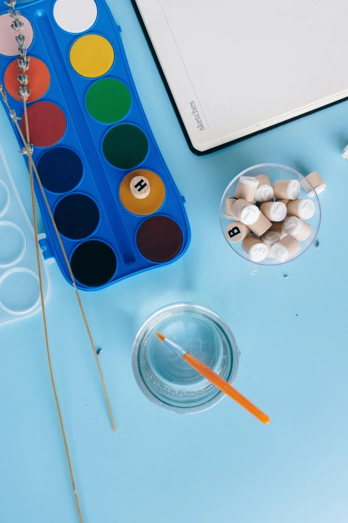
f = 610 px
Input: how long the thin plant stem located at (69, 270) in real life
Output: 22.5 cm
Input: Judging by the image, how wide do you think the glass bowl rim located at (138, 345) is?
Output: 7.2 cm
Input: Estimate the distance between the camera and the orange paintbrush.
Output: 36.9 cm
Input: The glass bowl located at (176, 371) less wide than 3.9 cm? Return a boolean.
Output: false
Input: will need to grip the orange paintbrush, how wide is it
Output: 0.6 cm
